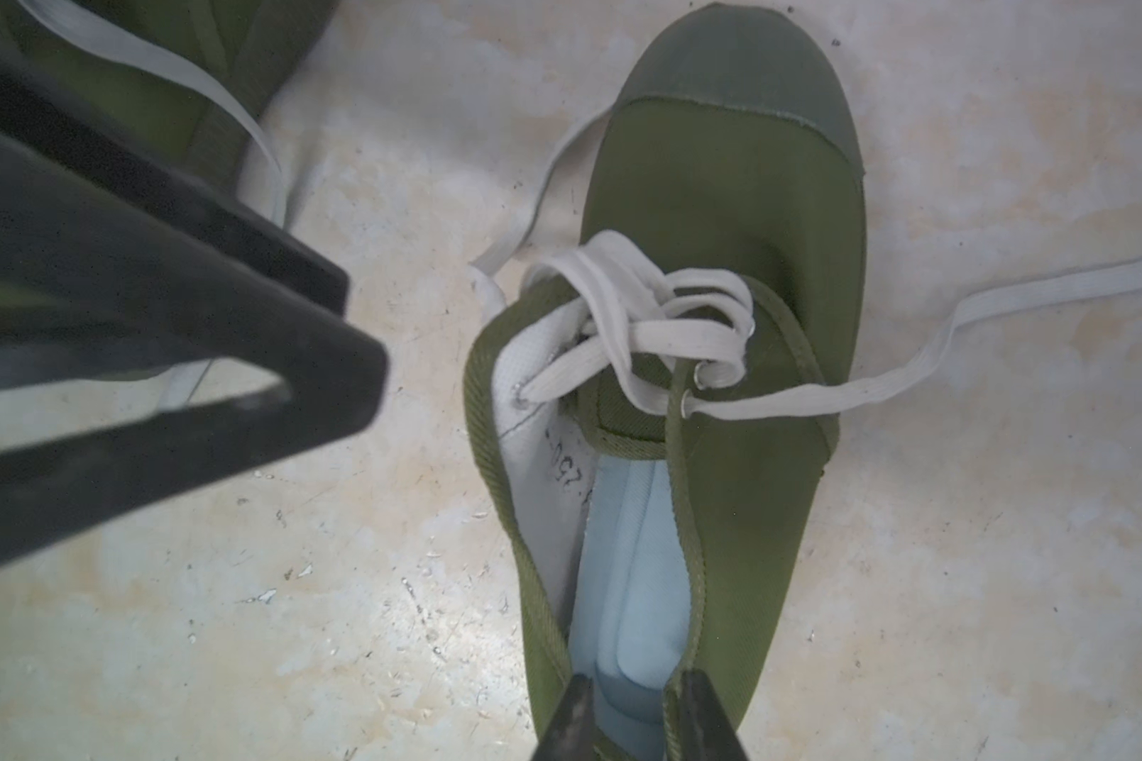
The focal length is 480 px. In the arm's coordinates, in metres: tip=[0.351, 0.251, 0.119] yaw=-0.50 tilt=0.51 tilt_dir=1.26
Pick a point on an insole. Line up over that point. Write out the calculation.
Insole: pixel (630, 610)
Where the gripper would land: (662, 580)
Offset right in the image ≈ -0.009 m
Offset up in the image ≈ -0.010 m
Image right, in the arm's axes = (cos(yaw), sin(yaw)) = (cos(-0.50), sin(-0.50)) = (0.878, -0.479)
Image up, in the arm's axes = (-sin(yaw), cos(yaw)) = (0.479, 0.878)
Move = offset right * image right + offset up * image up = -0.009 * (0.878, -0.479) + (-0.010) * (0.479, 0.878) = (-0.013, -0.004) m
Goal = tip + move = (0.351, 0.251) + (-0.013, -0.004) = (0.338, 0.247) m
Distance to move = sqrt((-0.013)^2 + (-0.004)^2) = 0.014 m
Lined up before moving (within 0.02 m)? 0.014 < 0.02, so yes
